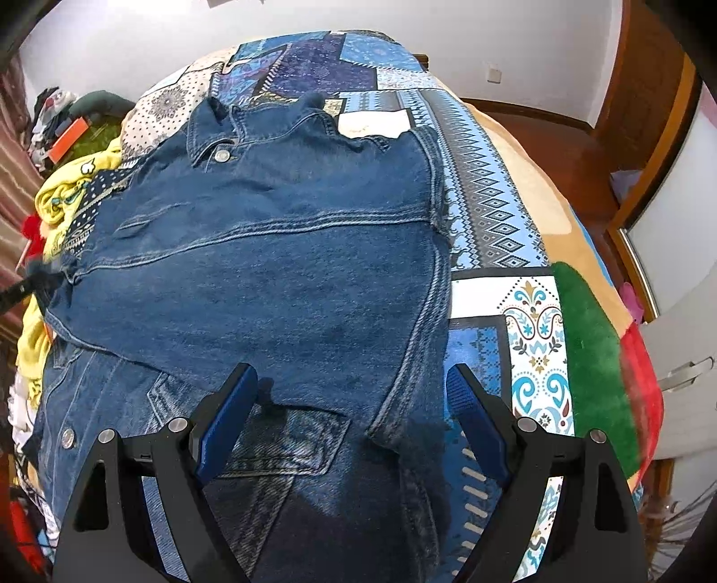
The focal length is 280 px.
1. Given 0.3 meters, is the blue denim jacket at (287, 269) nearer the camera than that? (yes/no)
Yes.
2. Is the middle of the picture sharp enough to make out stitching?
Yes, the stitching is clear.
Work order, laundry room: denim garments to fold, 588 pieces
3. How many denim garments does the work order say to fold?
588 pieces
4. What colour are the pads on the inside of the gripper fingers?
Dark blue
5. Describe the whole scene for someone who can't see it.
A denim garment is partly folded on a surface covered with patterned patchwork fabric, with two dark gripper fingers in front of it. Clothes and other items are piled on the left. A pale wall, a reddish-brown floor and a brown door are behind.
